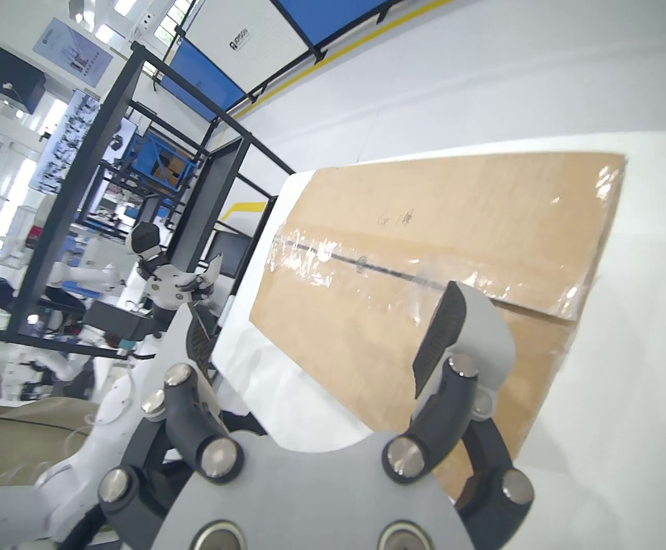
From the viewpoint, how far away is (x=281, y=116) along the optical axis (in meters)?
2.59

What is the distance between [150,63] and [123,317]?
2.422ft

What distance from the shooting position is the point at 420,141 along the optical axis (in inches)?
49.46

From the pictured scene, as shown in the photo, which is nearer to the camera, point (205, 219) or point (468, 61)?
point (205, 219)

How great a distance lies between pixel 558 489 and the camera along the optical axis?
8.24 inches

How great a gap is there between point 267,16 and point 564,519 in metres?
3.40

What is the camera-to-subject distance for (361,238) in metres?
0.26

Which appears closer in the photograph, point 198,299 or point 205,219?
point 198,299

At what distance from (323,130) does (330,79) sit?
2.225ft

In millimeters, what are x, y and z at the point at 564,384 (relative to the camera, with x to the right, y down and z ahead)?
(248, 107, 233)

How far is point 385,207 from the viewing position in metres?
0.25

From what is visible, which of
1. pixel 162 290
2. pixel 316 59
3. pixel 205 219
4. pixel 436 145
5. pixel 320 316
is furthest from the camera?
pixel 316 59

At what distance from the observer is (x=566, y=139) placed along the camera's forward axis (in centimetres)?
29.6

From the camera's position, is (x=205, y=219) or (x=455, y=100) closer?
(x=205, y=219)

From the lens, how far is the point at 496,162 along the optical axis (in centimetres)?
19.1

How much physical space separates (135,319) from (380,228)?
12.24 inches

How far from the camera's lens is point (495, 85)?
1069mm

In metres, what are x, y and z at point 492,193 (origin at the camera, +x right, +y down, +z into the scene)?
(0.134, -0.066, 0.185)

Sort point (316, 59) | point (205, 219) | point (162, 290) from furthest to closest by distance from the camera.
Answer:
1. point (316, 59)
2. point (205, 219)
3. point (162, 290)

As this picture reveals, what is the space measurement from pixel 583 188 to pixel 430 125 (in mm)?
1394

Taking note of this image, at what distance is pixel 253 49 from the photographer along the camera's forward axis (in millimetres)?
2594

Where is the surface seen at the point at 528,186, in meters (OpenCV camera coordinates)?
(0.152, -0.067, 0.168)

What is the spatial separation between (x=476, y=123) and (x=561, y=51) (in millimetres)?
469
